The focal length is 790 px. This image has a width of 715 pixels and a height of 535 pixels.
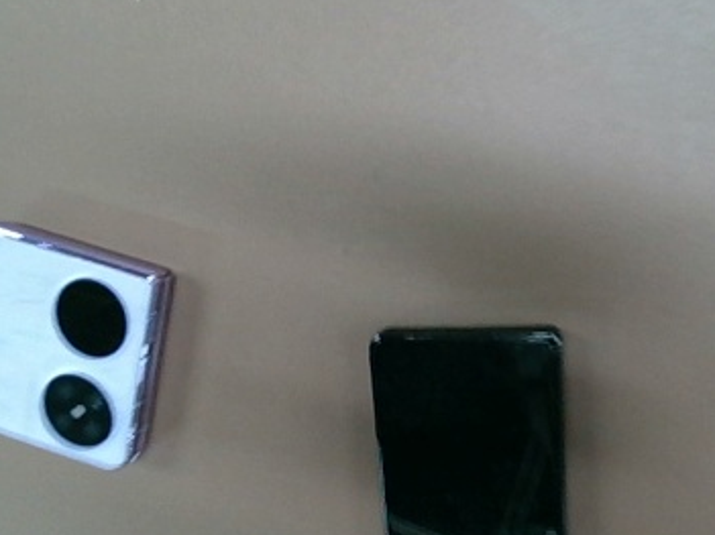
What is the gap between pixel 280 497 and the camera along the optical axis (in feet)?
1.079

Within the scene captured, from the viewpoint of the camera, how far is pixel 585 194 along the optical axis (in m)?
0.268

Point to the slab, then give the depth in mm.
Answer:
(473, 513), 293 mm

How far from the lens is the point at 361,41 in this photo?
0.280 metres

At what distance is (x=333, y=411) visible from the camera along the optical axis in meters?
0.314

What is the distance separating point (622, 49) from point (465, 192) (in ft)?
0.236

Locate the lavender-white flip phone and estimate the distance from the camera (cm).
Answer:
(66, 348), 32.4 cm

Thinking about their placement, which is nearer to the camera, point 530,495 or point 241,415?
point 530,495

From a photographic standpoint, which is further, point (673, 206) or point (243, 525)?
point (243, 525)

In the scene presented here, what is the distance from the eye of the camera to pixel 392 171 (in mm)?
287

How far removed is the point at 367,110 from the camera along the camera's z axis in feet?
0.934

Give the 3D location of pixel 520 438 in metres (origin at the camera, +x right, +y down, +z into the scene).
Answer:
(0.060, 0.062, 0.282)

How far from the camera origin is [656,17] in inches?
9.82

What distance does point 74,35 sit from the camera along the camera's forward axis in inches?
12.30

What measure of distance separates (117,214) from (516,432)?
0.578 feet

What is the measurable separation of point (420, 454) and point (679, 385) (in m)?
0.098

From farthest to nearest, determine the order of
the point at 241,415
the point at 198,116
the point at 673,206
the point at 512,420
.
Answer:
1. the point at 241,415
2. the point at 198,116
3. the point at 512,420
4. the point at 673,206

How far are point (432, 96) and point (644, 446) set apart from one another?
14.9 cm

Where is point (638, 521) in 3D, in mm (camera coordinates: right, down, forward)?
(106, 96, 286)
